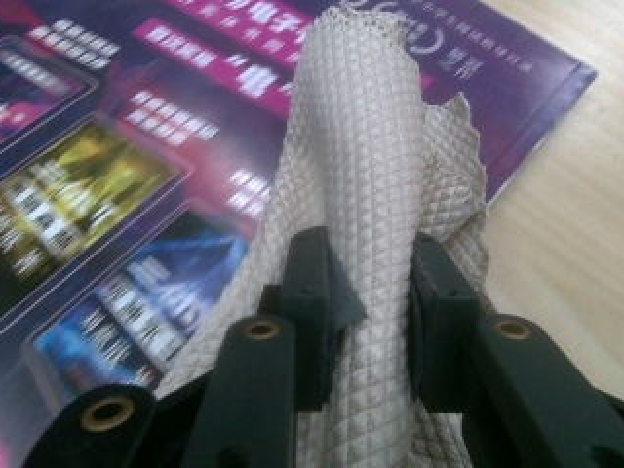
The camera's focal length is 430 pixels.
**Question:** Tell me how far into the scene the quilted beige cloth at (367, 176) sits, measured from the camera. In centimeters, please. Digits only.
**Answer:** 8.4

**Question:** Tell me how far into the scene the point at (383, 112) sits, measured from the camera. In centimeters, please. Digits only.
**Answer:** 8.6

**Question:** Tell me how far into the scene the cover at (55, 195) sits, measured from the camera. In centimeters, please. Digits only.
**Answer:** 12.6

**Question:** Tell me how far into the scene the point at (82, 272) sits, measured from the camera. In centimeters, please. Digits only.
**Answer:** 11.7

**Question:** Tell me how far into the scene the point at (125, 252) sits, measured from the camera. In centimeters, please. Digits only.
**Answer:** 11.9

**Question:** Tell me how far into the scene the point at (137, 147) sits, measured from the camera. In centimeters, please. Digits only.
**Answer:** 13.3

